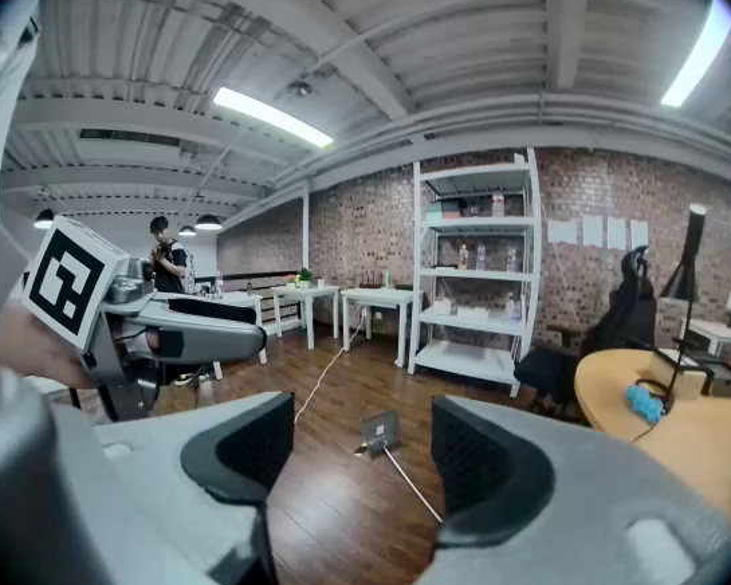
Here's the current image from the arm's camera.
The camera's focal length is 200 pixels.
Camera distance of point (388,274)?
2.43 meters.

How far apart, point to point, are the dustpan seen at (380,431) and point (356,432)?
0.16 meters.

